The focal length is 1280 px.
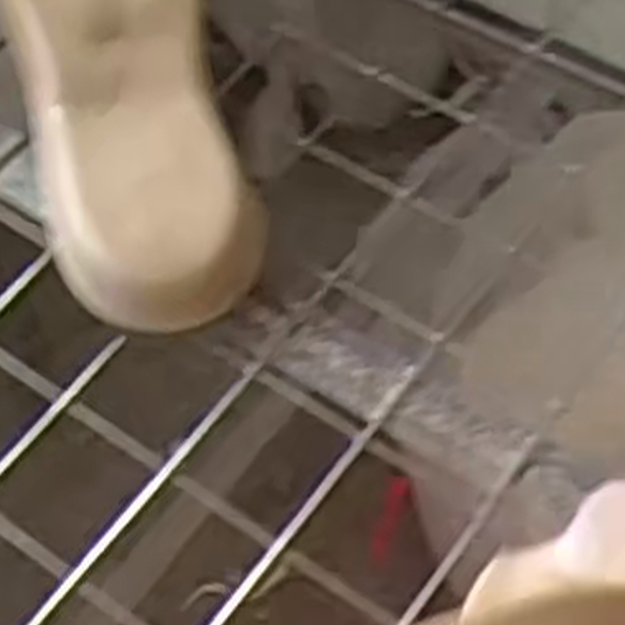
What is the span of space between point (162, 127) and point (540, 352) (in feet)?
1.355

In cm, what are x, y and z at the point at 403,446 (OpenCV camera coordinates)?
(4.2, 6.2, 59.8)

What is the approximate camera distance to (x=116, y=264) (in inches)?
23.96

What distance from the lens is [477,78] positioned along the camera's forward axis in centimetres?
162.0

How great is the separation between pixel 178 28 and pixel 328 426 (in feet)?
0.787

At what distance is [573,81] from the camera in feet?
5.479

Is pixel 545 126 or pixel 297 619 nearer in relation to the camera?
pixel 297 619

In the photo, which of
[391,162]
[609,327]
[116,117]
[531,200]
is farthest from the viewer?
[391,162]

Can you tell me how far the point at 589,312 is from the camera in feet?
3.138

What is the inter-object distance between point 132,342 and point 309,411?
94 mm

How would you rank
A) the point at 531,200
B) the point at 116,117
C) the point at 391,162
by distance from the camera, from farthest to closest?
1. the point at 391,162
2. the point at 531,200
3. the point at 116,117

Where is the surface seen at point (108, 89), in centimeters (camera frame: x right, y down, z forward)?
(-10.6, -11.5, 66.3)

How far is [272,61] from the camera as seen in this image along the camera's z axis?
1.609m

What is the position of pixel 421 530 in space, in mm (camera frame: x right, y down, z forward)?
(49, 98, 580)

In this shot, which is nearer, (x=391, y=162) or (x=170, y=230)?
(x=170, y=230)

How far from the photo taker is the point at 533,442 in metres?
0.599

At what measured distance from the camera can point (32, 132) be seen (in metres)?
0.688

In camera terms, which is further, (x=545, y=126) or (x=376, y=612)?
(x=545, y=126)

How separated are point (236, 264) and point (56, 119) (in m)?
0.124

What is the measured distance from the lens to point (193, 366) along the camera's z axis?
0.631 meters

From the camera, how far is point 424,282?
4.174ft

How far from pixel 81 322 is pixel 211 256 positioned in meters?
0.082
